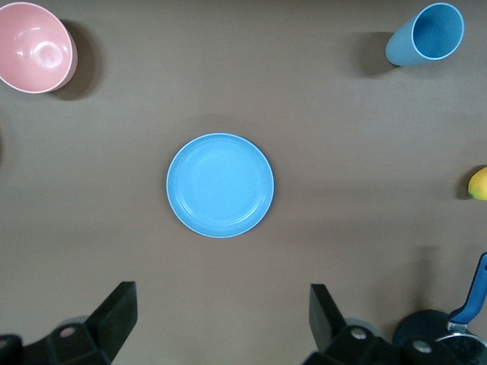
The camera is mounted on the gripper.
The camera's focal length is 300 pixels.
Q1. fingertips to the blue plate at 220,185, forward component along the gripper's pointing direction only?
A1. Around 404 mm.

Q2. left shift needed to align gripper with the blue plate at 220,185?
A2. Yes.

